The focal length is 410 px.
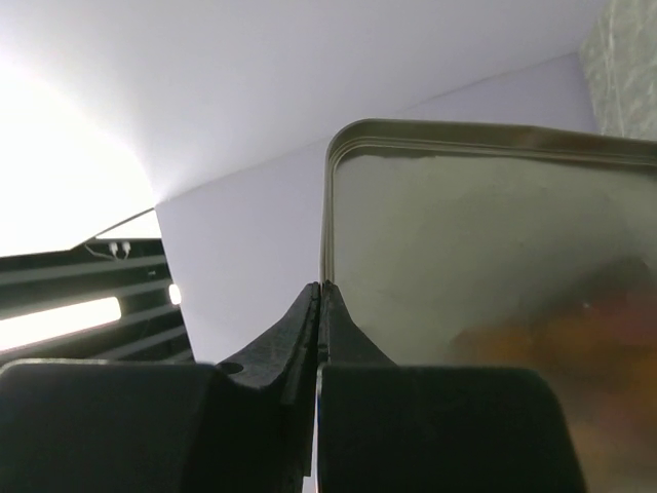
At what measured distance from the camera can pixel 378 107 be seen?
0.652 meters

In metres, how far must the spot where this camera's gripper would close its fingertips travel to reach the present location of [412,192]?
0.059

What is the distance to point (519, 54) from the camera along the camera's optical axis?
560mm

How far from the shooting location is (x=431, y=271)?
0.529ft

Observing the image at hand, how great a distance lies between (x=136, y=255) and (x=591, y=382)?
106.96 inches

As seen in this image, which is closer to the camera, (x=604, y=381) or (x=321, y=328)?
(x=321, y=328)

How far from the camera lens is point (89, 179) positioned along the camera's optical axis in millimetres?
646

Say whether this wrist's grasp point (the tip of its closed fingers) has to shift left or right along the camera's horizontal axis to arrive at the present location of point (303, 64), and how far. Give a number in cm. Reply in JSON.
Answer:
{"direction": "left", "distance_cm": 3.1}

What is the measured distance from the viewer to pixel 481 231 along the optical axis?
0.171m

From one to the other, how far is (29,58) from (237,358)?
0.363 m

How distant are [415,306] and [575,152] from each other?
106mm

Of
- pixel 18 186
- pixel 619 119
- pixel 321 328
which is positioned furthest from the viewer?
pixel 18 186

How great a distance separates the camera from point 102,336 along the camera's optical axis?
2.181 meters

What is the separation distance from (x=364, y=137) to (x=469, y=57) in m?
0.438

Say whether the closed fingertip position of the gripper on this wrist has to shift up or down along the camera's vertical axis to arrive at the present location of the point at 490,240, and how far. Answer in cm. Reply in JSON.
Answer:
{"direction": "up", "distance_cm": 2.0}

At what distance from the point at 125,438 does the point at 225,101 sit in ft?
1.649

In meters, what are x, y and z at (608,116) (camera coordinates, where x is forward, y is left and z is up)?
(0.518, -0.352, 0.166)

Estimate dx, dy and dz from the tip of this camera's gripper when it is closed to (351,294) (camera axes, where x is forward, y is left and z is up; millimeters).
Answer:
(6, -11, -1)

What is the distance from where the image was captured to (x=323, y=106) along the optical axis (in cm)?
58.5

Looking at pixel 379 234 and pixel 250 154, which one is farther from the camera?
pixel 250 154

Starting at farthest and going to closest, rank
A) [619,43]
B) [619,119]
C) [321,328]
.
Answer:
[619,119], [619,43], [321,328]

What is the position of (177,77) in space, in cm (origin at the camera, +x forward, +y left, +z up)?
(39.8, 15.8, 16.5)

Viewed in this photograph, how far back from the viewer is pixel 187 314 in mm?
924

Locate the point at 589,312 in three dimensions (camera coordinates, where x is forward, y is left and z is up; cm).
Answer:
(16.1, -10.2, -2.8)

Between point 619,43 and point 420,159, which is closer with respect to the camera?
point 420,159

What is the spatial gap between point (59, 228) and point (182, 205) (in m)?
0.285

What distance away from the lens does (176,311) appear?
9.018 ft
